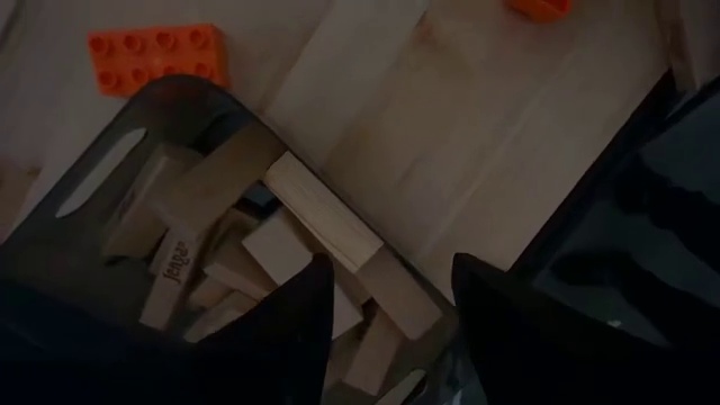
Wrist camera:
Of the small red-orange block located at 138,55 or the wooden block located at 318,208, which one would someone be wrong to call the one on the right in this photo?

The small red-orange block.

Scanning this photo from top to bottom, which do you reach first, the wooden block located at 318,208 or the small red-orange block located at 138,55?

The small red-orange block.

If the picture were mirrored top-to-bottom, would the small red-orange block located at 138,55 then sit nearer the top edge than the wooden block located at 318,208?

No.

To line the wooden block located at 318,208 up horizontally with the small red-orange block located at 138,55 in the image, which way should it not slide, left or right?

Right.

